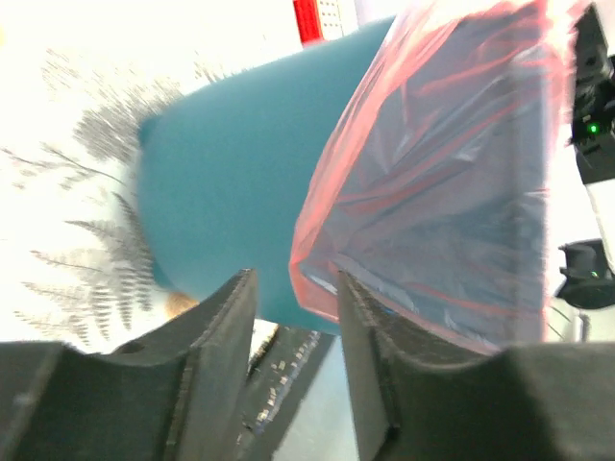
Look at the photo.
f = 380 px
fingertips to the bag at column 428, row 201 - 6.8 cm
